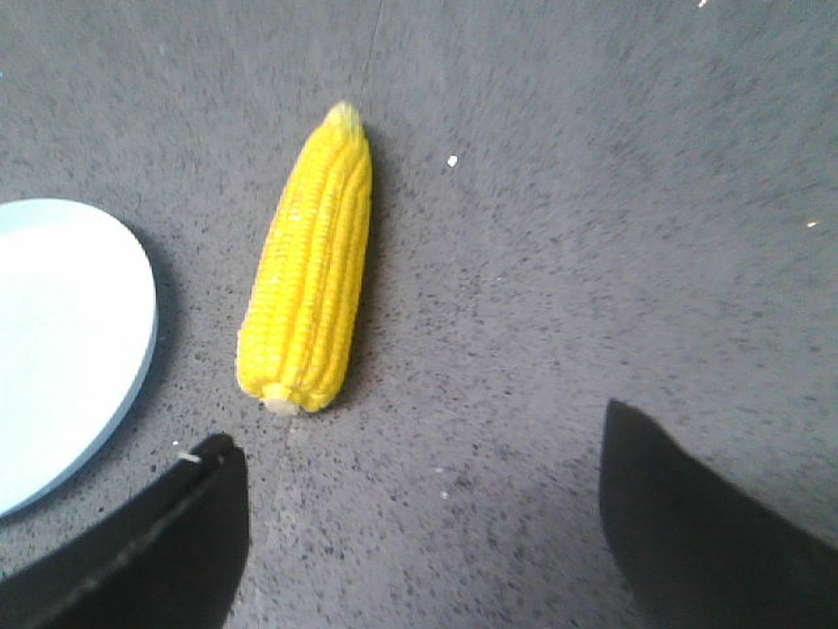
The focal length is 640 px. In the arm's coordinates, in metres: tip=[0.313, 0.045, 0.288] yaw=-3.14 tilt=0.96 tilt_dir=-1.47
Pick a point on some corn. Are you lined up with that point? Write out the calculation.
Corn: at (295, 334)
Going straight down, the gripper lands at: (493, 622)
Gap right in the picture ≈ -0.074 m
Gap up in the picture ≈ 0.106 m
Picture right, in the arm's axes = (cos(yaw), sin(yaw)) = (cos(-3.14), sin(-3.14)) = (-1.000, -0.002)
Picture up, in the arm's axes = (-sin(yaw), cos(yaw)) = (0.002, -1.000)
Move = gap right × picture right + gap up × picture up = -0.074 × (-1.000, -0.002) + 0.106 × (0.002, -1.000) = (0.074, -0.106) m
Target = tip + move = (0.313, 0.045) + (0.074, -0.106) = (0.387, -0.061) m
Distance to move = √(0.074² + (-0.106)²) = 0.129 m
Lined up (within 0.02 m)? 0.129 ≥ 0.02, so no
